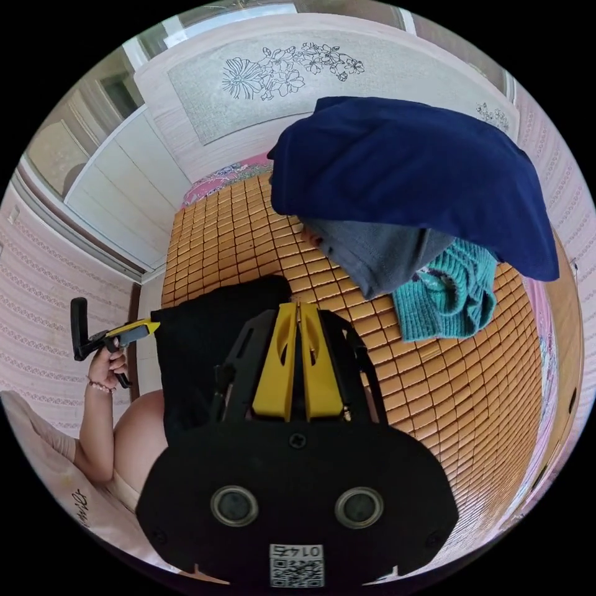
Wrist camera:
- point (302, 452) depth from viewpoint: 4.1 cm
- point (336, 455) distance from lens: 4.0 cm
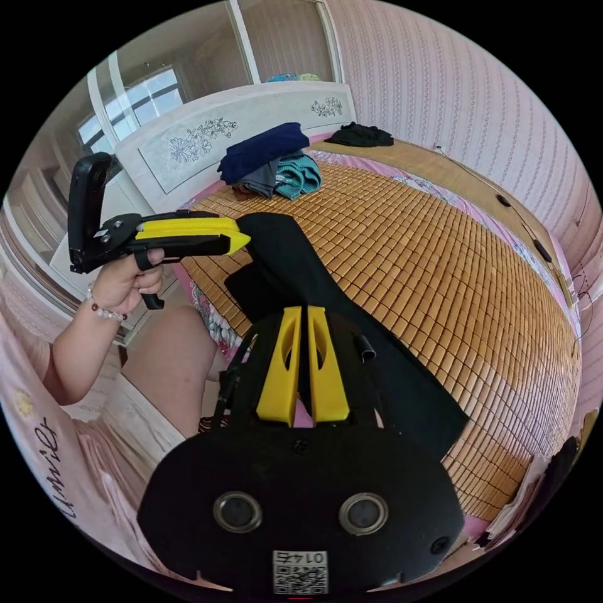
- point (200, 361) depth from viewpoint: 38.8 cm
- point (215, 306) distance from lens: 43.2 cm
